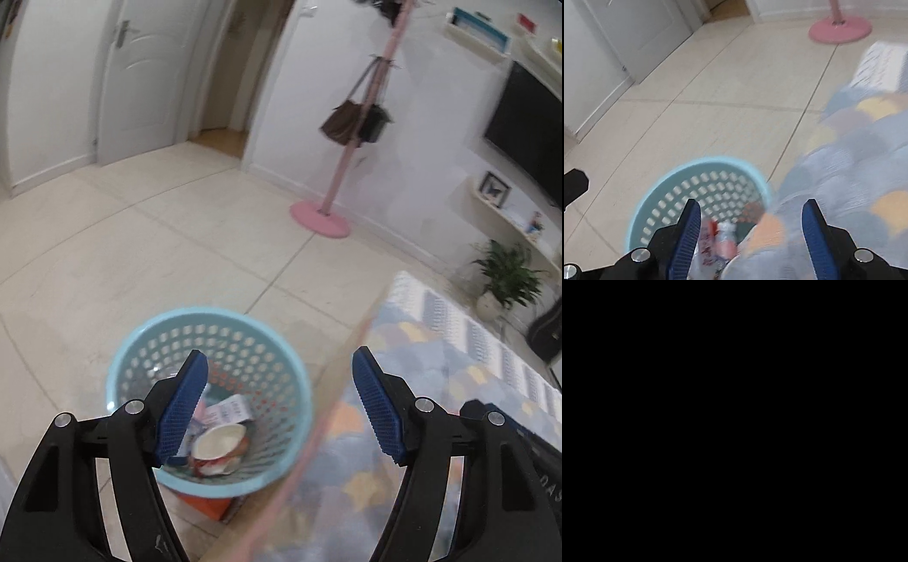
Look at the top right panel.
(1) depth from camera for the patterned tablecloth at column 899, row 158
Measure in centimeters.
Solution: About 23.3 centimeters
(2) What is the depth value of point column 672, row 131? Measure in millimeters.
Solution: About 1205 millimeters
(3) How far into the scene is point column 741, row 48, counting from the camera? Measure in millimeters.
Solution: About 1572 millimeters
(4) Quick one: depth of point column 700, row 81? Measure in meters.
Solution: About 1.461 meters
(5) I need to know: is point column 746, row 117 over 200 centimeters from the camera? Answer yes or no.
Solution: No
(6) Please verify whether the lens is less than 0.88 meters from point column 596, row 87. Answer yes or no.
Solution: No
